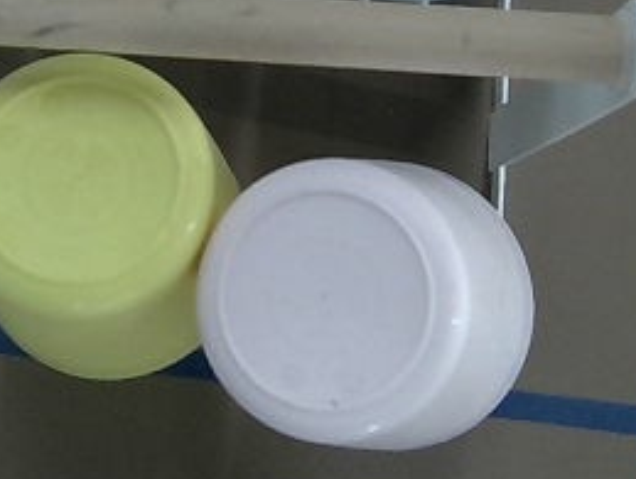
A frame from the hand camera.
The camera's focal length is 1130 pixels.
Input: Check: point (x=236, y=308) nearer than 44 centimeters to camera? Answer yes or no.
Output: Yes
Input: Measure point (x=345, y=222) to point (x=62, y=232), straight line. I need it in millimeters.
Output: 57 millimeters
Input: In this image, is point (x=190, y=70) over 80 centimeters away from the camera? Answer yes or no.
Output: No
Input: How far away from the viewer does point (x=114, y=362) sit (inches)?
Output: 10.9 inches
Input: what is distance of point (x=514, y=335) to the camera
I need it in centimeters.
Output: 27.5 centimeters
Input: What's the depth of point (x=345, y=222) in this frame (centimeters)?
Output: 23.2 centimeters
